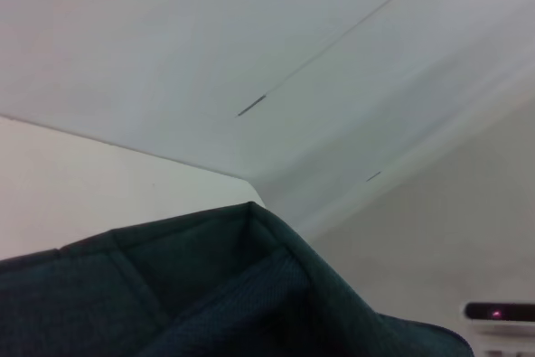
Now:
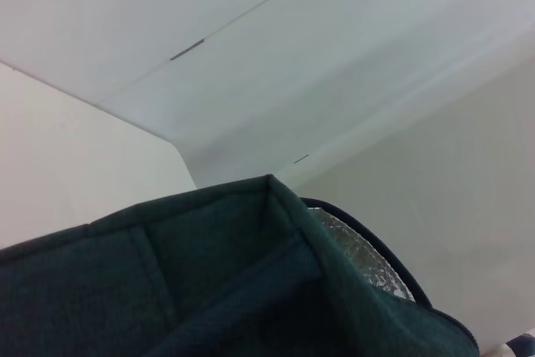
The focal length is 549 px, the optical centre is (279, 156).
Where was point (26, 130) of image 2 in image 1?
[124, 195]
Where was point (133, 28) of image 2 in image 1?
[203, 97]
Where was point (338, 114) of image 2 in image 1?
[403, 133]
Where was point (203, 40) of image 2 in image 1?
[265, 95]
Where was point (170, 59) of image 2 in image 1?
[237, 114]
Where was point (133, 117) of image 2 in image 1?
[210, 163]
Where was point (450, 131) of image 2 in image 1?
[525, 135]
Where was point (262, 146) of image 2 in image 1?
[331, 171]
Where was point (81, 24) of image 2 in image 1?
[161, 102]
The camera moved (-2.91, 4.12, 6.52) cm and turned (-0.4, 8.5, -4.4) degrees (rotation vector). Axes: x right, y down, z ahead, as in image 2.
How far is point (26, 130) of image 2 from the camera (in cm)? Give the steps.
In image 1: (124, 195)
Lens distortion: small
With the camera's turn undone = (124, 195) rotated by (0.4, -8.5, 4.4) degrees = (29, 177)
Disparity in y = 177 − 130 = 47 px
Pixels from centre = 177 − 156 = 21 px
Depth = (focal length × move down − pixels from centre × move ahead) ÷ disparity = (549 × 4.12 − 21 × 6.52) ÷ 47 = (2261.88 − 136.92) ÷ 47 = 2124.96 ÷ 47 = 45.2 cm
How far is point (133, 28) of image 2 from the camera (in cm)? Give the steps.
In image 1: (203, 97)
Lens distortion: small
With the camera's turn undone = (203, 97) rotated by (0.4, -8.5, 4.4) degrees = (123, 82)
Disparity in y = 82 − 28 = 54 px
Pixels from centre = 82 − 156 = -74 px
Depth = (focal length × move down − pixels from centre × move ahead) ÷ disparity = (549 × 4.12 − (-74) × 6.52) ÷ 54 = (2261.88 − (-482.48)) ÷ 54 = 2744.36 ÷ 54 = 50.8 cm
